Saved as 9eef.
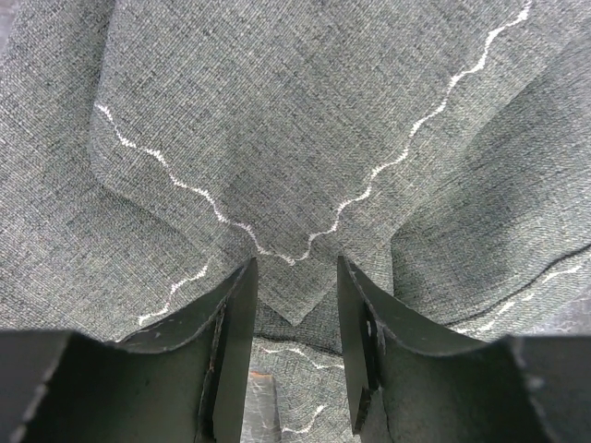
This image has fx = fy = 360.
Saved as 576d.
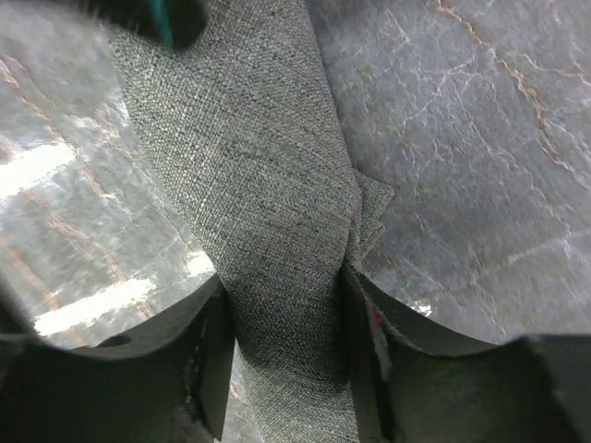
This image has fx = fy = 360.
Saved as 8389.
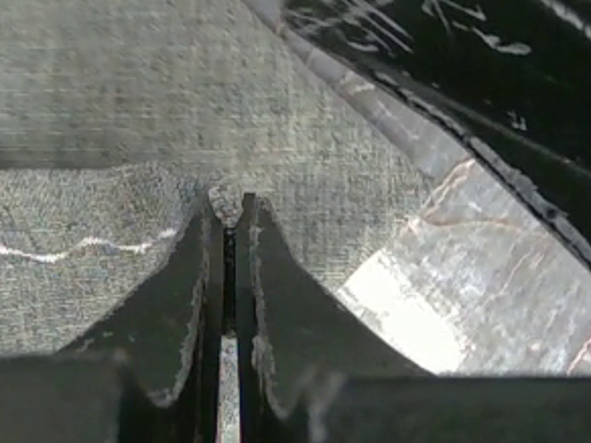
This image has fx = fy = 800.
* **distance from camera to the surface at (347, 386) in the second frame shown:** 5 inches
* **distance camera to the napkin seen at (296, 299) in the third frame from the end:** 7 inches
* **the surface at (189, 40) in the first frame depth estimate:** 5 inches
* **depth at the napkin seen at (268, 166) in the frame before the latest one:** 4 inches
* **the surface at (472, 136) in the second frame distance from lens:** 5 inches
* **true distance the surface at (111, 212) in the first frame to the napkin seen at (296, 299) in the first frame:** 4 inches
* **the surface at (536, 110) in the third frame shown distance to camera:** 3 inches
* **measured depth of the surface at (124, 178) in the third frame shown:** 8 inches
